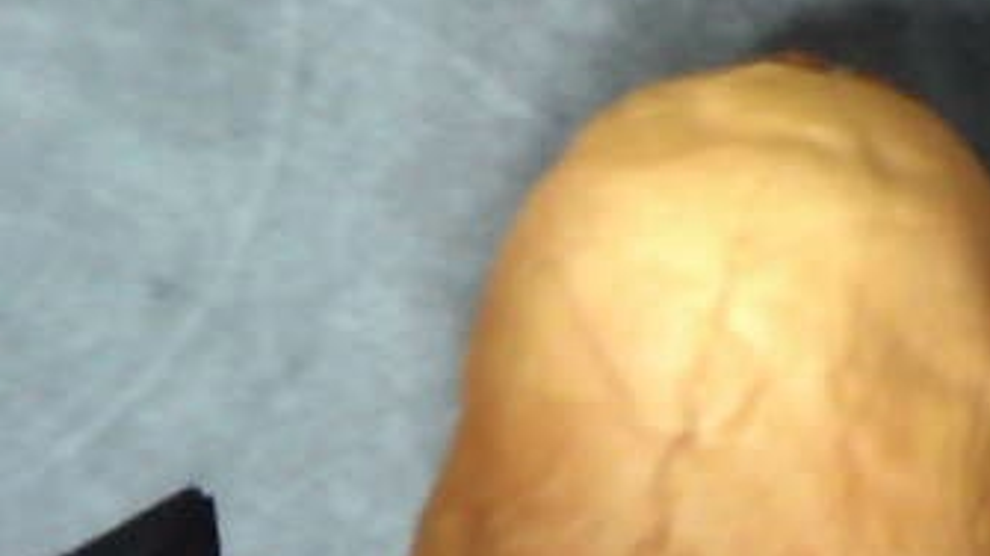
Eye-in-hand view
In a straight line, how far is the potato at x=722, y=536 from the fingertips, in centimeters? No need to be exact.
Close to 2 centimeters.
